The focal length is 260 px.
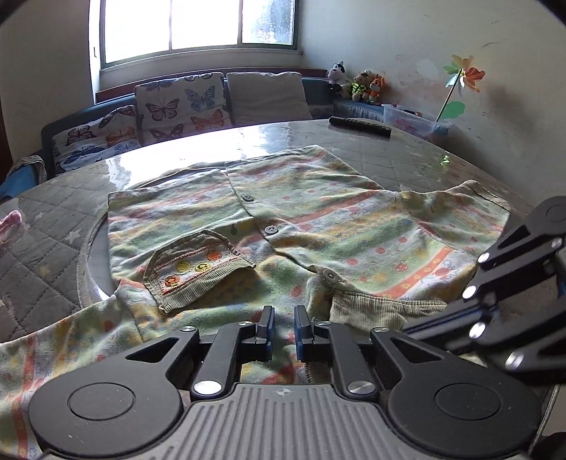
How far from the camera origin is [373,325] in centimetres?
16.4

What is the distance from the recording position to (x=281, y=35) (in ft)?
7.39

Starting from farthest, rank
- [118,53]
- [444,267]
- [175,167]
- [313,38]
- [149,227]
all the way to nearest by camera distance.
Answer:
[313,38]
[118,53]
[175,167]
[149,227]
[444,267]

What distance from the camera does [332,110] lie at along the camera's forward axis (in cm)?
202.5

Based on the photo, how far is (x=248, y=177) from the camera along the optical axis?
35.0 centimetres

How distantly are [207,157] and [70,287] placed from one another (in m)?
0.30

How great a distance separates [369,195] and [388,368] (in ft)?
0.86

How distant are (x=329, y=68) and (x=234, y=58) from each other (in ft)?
3.13

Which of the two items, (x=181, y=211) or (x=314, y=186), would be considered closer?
(x=181, y=211)

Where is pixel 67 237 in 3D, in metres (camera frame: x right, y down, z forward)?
(-0.263, -0.013, 0.236)

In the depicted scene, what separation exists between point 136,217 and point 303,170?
23.2 centimetres

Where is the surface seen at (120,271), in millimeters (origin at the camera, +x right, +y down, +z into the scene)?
(-147, 20, 201)

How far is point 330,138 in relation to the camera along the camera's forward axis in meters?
0.52

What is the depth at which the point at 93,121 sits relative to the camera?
3.933ft

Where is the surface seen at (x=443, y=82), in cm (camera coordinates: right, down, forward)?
(107.5, -112.6, 127.9)

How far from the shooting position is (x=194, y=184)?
331 millimetres

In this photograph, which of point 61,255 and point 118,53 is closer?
point 61,255

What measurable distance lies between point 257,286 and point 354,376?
139mm

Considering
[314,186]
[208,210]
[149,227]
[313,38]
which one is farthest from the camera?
[313,38]

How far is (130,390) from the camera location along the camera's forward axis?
51mm

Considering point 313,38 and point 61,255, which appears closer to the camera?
point 61,255

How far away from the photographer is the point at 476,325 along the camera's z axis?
0.10 meters

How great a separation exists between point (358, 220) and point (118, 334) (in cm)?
24.4
